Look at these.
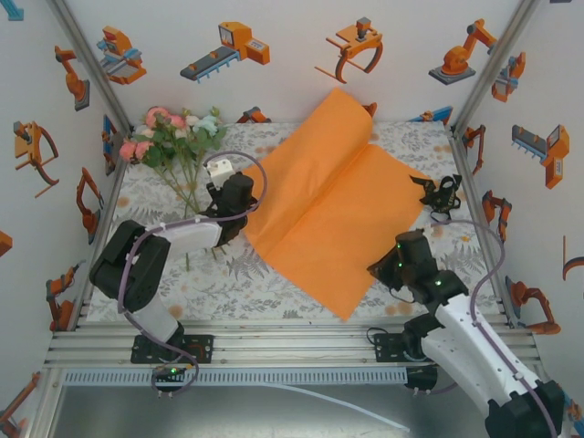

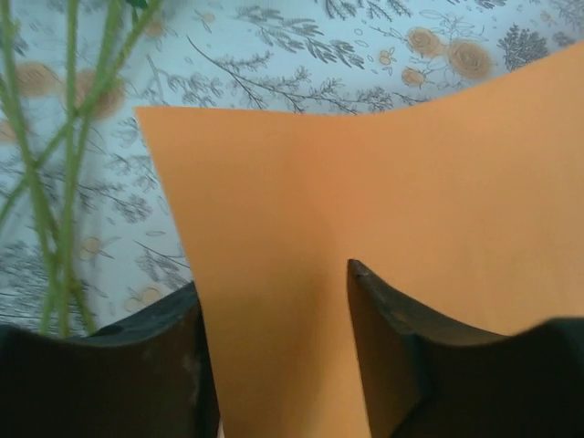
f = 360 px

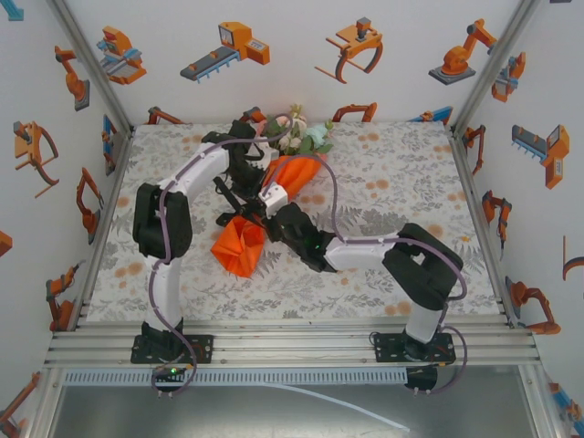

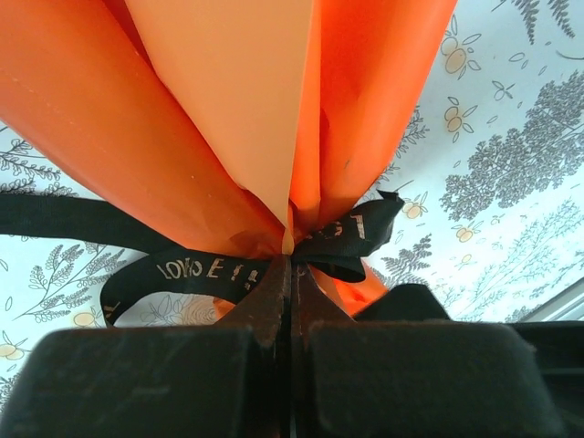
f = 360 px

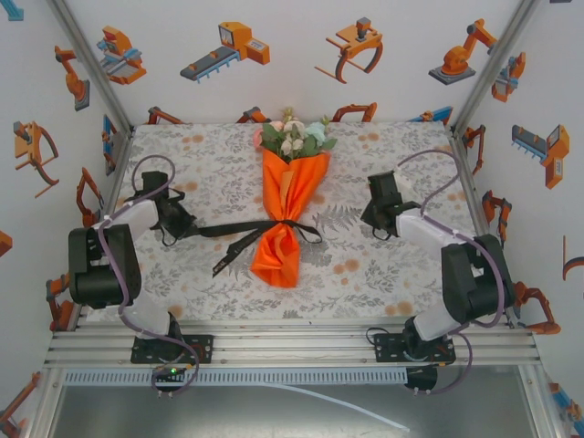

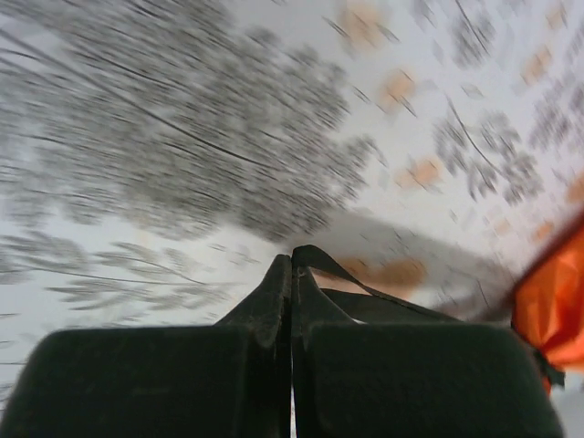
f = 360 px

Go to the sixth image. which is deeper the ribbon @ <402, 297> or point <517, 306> Point <517, 306>.
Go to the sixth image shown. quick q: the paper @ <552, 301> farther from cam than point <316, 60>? Yes.
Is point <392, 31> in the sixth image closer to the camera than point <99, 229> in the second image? Yes.
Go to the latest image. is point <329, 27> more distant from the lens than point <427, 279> No.
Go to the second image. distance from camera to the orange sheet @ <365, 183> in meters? 0.230 metres.
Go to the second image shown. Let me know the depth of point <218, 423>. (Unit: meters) 0.120 metres.
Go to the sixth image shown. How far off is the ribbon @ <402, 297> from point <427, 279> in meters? 0.019 metres.
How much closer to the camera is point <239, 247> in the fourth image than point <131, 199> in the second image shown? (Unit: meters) 0.076 metres.
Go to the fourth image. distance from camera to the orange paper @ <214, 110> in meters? 0.111 metres.
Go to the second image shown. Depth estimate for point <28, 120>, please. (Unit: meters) 0.228 metres.
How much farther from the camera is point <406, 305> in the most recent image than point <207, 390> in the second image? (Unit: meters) 0.118 metres.
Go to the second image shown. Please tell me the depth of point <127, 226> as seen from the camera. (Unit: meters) 0.220 metres.
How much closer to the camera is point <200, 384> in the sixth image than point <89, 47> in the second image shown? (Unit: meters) 0.218 metres.
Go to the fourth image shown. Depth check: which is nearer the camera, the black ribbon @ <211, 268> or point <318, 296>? Point <318, 296>.
